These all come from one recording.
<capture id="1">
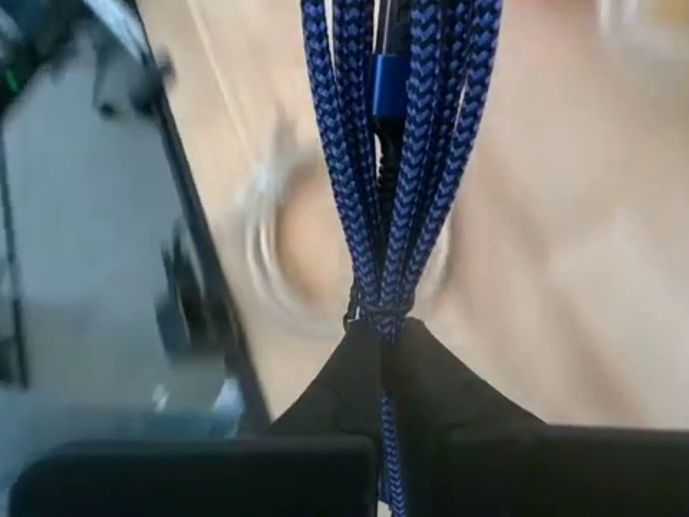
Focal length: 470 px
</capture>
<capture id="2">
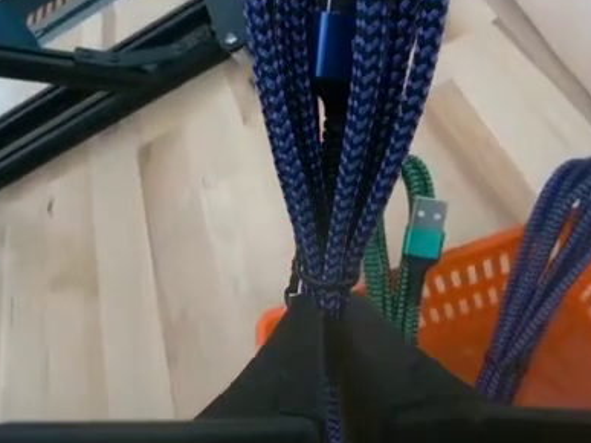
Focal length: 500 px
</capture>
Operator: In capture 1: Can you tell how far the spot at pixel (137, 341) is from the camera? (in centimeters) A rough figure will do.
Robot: I'd estimate 158 cm.
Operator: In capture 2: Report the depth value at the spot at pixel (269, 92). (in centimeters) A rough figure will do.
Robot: Around 9 cm.
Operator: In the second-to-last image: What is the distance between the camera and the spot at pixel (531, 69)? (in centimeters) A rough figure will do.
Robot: 27 cm from the camera.
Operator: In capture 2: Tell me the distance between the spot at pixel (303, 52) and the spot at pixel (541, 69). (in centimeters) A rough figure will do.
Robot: My estimate is 26 cm.
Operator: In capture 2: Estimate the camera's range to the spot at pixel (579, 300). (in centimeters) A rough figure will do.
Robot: 23 cm.
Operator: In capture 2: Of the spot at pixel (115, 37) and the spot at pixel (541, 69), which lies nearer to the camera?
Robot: the spot at pixel (541, 69)
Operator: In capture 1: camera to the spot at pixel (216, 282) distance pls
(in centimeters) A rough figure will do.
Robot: Its depth is about 36 cm.
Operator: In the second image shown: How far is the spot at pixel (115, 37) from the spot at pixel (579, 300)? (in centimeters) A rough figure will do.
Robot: About 47 cm apart.
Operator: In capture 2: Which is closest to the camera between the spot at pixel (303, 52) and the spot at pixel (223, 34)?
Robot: The spot at pixel (303, 52) is nearer the lens.
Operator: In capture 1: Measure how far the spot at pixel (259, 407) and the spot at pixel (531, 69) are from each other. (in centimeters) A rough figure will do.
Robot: Around 28 cm, point to point.
